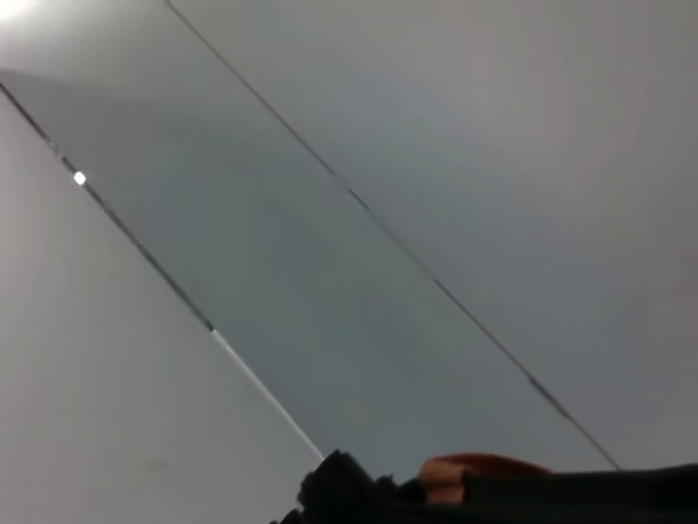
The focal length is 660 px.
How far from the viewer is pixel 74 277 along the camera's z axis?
924 mm

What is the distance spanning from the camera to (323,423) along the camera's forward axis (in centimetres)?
86.3

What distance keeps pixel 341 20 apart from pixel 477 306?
0.266 metres

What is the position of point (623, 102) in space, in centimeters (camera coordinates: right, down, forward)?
(16.7, -10.1, 41.6)

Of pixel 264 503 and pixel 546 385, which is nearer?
pixel 546 385

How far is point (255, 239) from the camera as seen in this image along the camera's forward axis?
0.768m

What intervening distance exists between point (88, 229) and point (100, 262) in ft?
0.191

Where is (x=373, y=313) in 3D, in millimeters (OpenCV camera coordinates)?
(18, 53, 687)

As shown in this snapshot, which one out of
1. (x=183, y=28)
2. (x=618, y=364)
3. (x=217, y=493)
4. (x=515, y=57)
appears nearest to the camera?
(x=515, y=57)

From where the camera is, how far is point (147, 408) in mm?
864

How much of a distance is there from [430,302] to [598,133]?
0.240 metres

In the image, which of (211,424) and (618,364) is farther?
(211,424)

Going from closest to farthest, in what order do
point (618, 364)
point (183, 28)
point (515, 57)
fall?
point (515, 57), point (618, 364), point (183, 28)

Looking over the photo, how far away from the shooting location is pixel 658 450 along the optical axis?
52.7cm

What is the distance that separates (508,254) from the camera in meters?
0.533

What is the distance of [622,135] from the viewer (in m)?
0.427

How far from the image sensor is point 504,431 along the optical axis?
0.636m

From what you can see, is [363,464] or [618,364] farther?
[363,464]

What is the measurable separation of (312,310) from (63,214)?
0.448 metres

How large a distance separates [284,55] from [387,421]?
16.44 inches

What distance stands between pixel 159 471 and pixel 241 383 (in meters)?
0.154

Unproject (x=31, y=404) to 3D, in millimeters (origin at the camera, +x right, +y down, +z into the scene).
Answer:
(-401, 174, 823)

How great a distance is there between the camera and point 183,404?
0.881m
